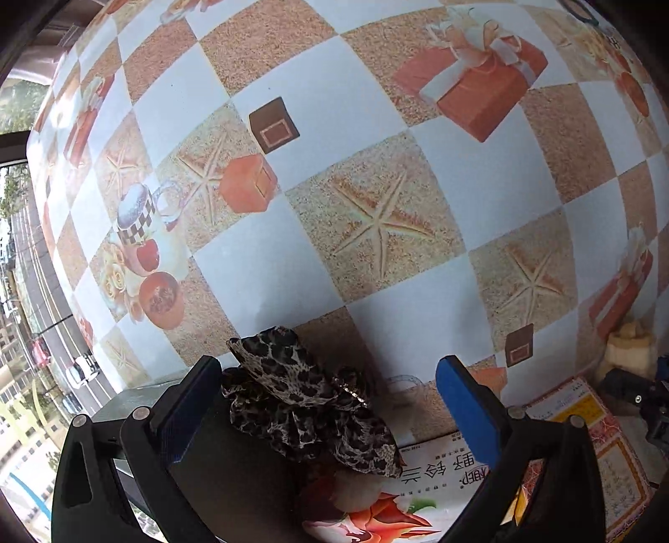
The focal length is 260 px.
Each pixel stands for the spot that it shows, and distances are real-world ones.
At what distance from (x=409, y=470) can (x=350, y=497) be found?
1.67 inches

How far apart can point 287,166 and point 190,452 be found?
14.7cm

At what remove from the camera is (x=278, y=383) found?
9.7 centimetres

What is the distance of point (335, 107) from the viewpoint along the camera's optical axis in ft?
0.310

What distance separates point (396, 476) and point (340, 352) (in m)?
0.086

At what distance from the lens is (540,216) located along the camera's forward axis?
91 mm

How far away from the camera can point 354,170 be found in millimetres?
103

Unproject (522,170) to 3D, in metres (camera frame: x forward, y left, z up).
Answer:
(0.086, -0.092, 0.054)

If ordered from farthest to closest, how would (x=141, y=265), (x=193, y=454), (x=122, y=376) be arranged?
(x=122, y=376)
(x=141, y=265)
(x=193, y=454)

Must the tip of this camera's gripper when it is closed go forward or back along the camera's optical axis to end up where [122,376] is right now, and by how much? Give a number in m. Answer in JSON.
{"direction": "forward", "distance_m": 0.067}

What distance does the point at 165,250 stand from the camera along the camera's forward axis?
134mm

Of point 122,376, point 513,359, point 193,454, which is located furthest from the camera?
point 122,376

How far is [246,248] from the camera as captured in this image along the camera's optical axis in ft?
0.406

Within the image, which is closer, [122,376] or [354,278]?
[354,278]

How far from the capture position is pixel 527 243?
0.097 meters

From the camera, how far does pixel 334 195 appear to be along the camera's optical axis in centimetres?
10.8

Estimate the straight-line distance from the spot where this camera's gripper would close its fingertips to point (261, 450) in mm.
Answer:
85

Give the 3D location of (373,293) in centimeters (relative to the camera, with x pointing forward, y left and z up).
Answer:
(12.0, -2.1, -0.4)

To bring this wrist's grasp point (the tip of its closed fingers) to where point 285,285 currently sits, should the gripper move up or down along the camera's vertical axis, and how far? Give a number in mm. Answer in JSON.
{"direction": "up", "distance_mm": 35}

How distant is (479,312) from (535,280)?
0.037 metres

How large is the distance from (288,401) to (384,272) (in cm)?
7.2

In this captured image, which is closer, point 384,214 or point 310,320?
point 384,214

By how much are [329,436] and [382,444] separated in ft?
0.098

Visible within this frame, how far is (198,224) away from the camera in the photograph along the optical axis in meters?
0.124

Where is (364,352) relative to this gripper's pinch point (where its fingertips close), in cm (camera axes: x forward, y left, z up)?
(0.0, -1.9, -0.1)

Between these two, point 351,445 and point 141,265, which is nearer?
point 351,445

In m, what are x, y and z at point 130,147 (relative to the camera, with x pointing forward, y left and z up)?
(0.115, 0.132, 0.092)
